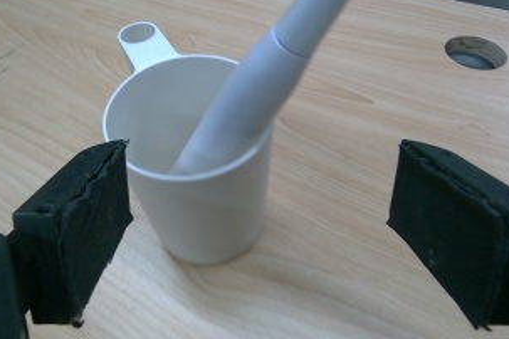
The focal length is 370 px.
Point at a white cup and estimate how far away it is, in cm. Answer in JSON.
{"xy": [204, 207], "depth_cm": 16.3}
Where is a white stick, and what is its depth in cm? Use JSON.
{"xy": [257, 88], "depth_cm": 14.2}
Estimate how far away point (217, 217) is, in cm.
17.2
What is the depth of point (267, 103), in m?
0.145
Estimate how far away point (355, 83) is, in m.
0.305
